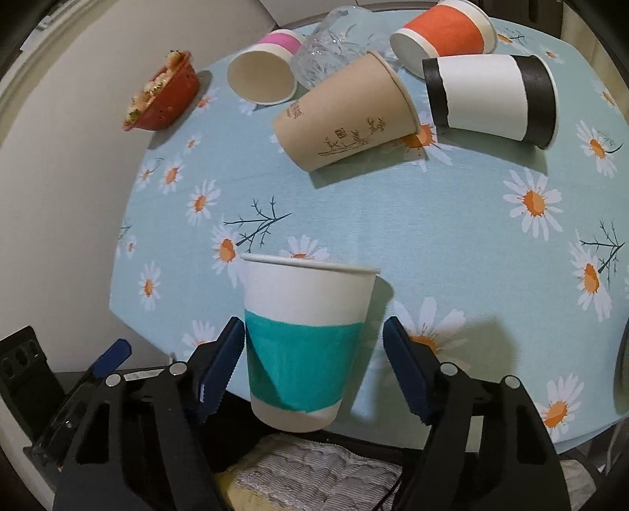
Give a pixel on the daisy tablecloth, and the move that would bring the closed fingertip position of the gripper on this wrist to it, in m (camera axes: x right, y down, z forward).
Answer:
(393, 220), offset (0.054, -0.064, 0.024)

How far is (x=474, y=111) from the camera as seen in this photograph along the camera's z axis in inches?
4.10

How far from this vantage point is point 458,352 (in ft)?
0.397

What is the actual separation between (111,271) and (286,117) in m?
0.680

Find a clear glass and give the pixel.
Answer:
[334,43]

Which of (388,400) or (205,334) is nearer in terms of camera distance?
(388,400)

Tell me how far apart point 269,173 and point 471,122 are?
17.0 cm

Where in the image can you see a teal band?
(302, 346)

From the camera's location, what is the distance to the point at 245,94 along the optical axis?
211 mm

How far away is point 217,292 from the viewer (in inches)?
8.07

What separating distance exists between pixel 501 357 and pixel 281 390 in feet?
0.437

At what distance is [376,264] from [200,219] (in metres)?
0.183

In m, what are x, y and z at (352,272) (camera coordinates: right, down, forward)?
(0.017, 0.005, 0.101)

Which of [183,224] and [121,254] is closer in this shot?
[183,224]

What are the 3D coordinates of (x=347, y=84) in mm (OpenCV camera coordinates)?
(22, -106, 116)

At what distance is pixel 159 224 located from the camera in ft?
0.890

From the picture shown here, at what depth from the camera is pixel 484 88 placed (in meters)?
0.088

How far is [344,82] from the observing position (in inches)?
4.59

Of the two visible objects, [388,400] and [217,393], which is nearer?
[217,393]

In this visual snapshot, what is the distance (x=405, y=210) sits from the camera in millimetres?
151
